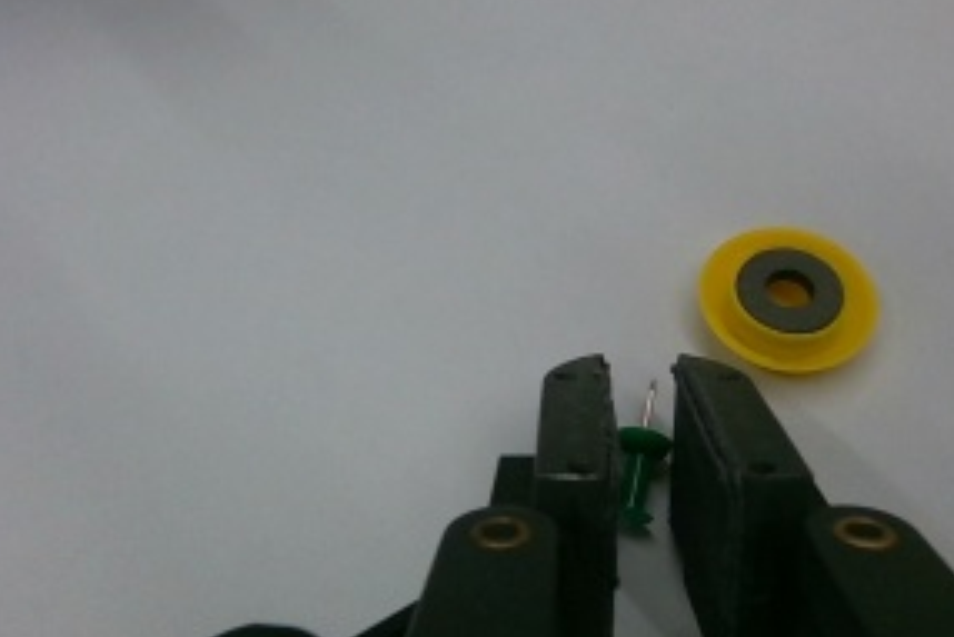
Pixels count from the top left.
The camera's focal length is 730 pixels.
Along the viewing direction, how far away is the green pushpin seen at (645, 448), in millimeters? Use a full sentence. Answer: From where the picture was taken, the green pushpin seen at (645, 448) is about 94 mm away.
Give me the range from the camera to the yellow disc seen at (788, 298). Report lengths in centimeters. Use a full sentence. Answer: Measured from the camera, the yellow disc seen at (788, 298) is 12 cm away.
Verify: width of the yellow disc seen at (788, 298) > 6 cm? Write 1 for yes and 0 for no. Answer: 0
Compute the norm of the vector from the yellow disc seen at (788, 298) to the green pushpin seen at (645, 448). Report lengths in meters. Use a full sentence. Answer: The distance from the yellow disc seen at (788, 298) to the green pushpin seen at (645, 448) is 0.04 m.
